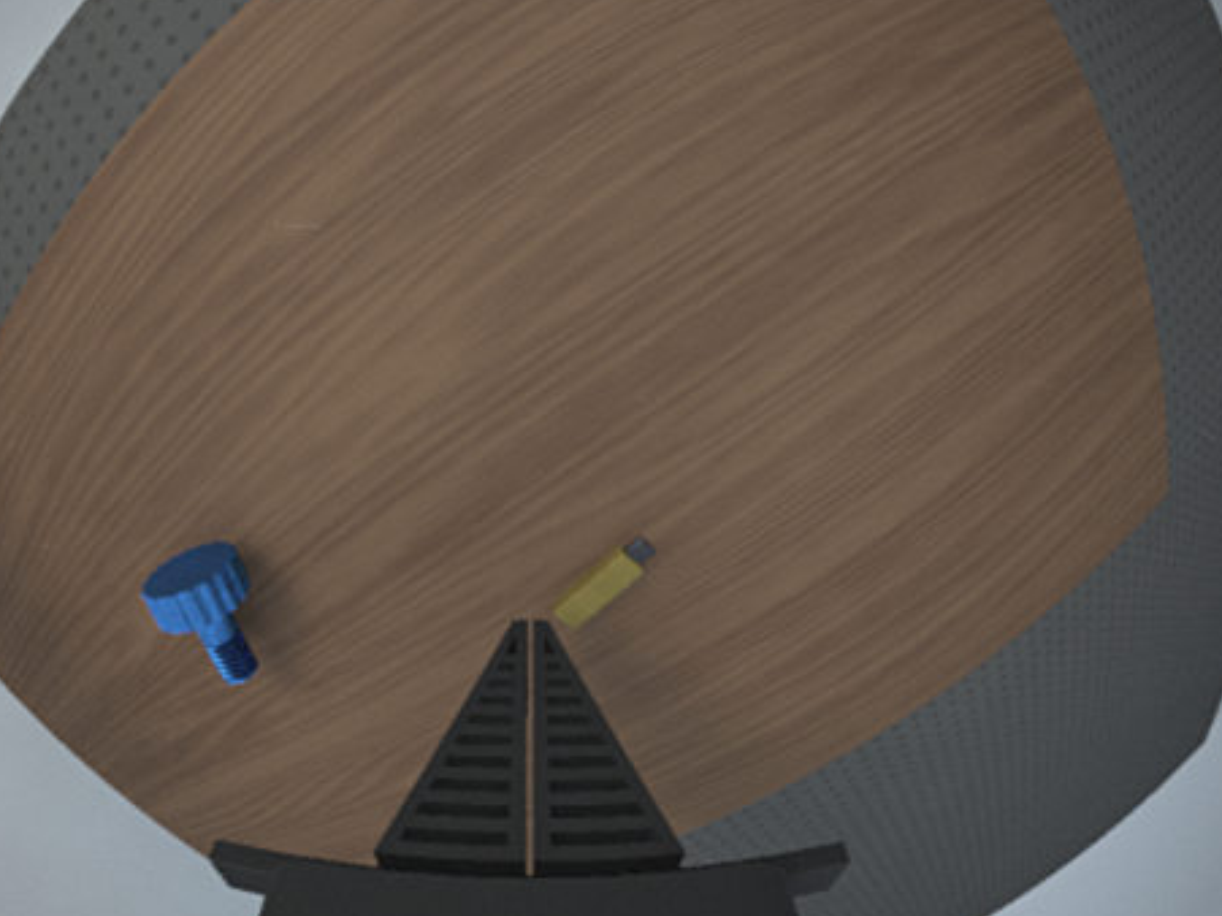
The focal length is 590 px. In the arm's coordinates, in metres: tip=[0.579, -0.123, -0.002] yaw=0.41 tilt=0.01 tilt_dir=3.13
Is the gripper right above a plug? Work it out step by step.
Plug: pixel (602, 584)
Spot straight below the gripper: (531, 582)
Error right in the picture ≈ 0.024 m
Error up in the picture ≈ 0.005 m
Picture right, in the arm's axes = (cos(yaw), sin(yaw)) = (cos(0.41), sin(0.41)) = (0.917, 0.399)
Picture up, in the arm's axes = (-sin(yaw), cos(yaw)) = (-0.399, 0.917)
Move = error right * picture right + error up * picture up = 0.024 * (0.917, 0.399) + 0.005 * (-0.399, 0.917) = (0.020, 0.014) m
New position = tip + move = (0.579, -0.123) + (0.020, 0.014) = (0.599, -0.109) m
Length of the move = sqrt(0.020^2 + 0.014^2) = 0.024 m
Lined up (within 0.02 m)? 0.024 >= 0.02, so no
